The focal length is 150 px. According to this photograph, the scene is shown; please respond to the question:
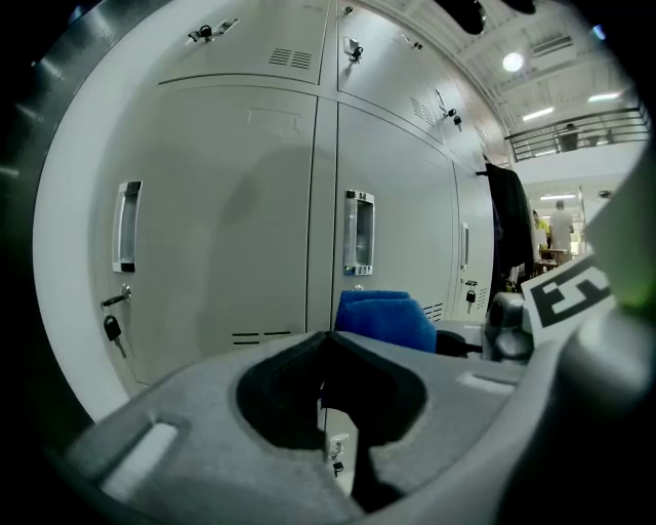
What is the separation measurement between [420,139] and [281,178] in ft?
0.919

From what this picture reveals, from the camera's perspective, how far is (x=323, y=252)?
176mm

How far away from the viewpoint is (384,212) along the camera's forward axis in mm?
202

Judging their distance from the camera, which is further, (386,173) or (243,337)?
(386,173)

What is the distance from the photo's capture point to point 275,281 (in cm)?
16.0

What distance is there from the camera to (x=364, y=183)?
0.189 metres

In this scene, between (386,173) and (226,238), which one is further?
(386,173)

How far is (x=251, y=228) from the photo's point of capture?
0.486 ft

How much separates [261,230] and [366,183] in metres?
0.144

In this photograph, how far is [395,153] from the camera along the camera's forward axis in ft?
0.672

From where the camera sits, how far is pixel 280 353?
0.074 m

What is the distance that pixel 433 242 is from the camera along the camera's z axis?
24.2cm

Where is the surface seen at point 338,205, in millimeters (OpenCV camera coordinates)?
(12, -66, 179)

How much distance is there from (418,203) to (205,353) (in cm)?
36.5

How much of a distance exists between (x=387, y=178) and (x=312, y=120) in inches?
5.18

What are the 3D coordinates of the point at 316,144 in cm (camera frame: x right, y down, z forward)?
(-1.5, -14.4, 16.4)

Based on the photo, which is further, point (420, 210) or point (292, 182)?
point (420, 210)

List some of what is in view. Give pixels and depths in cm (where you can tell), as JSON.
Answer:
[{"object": "black garment", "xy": [507, 229]}, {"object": "handles", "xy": [125, 228]}, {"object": "cloth", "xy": [383, 319], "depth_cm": 10.5}]
